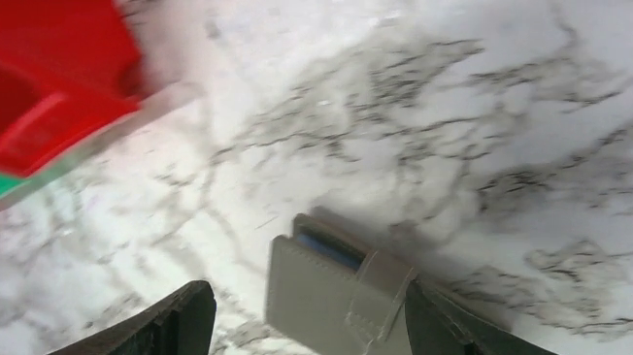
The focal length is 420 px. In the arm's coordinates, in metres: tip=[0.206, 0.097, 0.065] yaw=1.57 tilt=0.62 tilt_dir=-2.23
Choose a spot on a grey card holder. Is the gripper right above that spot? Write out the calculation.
Grey card holder: pixel (339, 280)
Where the gripper would land: (369, 226)
Gap right in the image ≈ -0.002 m
Gap up in the image ≈ -0.015 m
Image right, in the arm's axes = (cos(yaw), sin(yaw)) = (cos(1.57), sin(1.57)) = (0.001, 1.000)
Image up, in the arm's axes = (-sin(yaw), cos(yaw)) = (-1.000, 0.001)
Move = gap right × image right + gap up × image up = -0.002 × (0.001, 1.000) + (-0.015) × (-1.000, 0.001) = (0.015, -0.002) m
Goal = tip + move = (0.206, 0.097) + (0.015, -0.002) = (0.221, 0.095) m
Length of the move = √(0.015² + (-0.002)²) = 0.015 m
Lined up (within 0.02 m)? 0.015 < 0.02, so yes
